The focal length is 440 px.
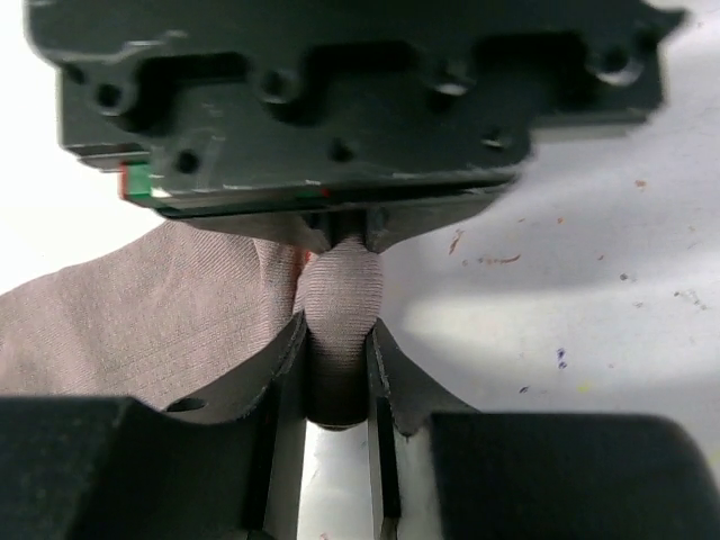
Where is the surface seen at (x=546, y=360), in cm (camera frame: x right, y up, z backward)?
(6.2, -2.9, -14.5)

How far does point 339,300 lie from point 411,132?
7.5cm

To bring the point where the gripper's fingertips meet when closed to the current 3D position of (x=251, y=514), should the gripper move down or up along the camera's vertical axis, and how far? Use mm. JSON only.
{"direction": "down", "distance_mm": 22}

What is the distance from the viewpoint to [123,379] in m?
0.176

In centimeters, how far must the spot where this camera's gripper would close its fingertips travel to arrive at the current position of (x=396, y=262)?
3.0

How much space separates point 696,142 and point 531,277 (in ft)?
0.224

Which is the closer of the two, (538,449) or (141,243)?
(538,449)

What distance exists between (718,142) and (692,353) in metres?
0.069

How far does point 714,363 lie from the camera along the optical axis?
0.136m

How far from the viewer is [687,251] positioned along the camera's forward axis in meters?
0.140

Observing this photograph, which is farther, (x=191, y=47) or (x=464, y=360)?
(x=464, y=360)

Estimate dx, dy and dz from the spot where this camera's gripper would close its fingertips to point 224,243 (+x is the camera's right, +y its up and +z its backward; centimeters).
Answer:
(-4.5, 2.9, -1.8)

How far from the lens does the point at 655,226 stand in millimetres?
142

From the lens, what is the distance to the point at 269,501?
3.04 inches

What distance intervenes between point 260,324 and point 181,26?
0.396 feet

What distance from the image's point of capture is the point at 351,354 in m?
0.128

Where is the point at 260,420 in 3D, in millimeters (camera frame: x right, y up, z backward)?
(-17, -25, -75)

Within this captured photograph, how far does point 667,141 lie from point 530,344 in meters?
0.081

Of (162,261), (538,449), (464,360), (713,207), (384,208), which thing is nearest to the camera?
(538,449)

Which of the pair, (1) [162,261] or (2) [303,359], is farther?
(1) [162,261]

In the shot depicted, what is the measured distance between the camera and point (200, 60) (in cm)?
5.3

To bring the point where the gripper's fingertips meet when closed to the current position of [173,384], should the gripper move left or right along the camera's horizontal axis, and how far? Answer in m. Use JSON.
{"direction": "left", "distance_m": 0.030}

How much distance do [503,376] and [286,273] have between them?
0.083m

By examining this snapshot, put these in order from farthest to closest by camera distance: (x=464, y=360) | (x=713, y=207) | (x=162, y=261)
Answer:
(x=162, y=261)
(x=713, y=207)
(x=464, y=360)

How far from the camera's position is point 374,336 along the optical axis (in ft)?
0.416

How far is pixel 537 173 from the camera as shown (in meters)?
0.151

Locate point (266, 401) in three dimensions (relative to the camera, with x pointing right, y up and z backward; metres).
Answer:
(-0.017, -0.024, -0.081)
